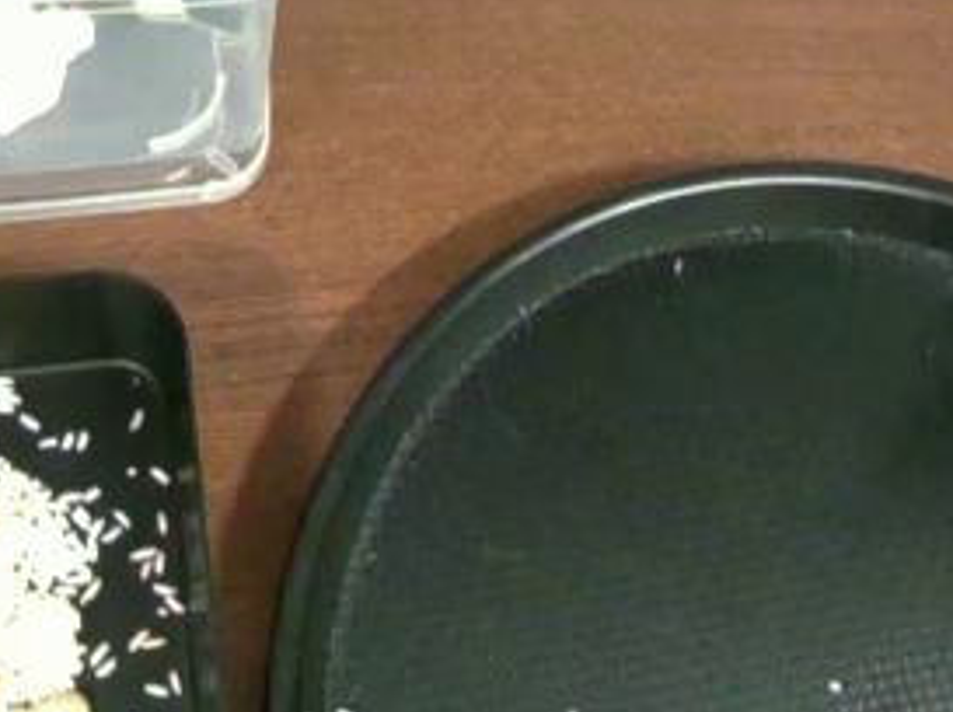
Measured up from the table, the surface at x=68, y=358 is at 0.0 cm.
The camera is 32.5 cm above the table.
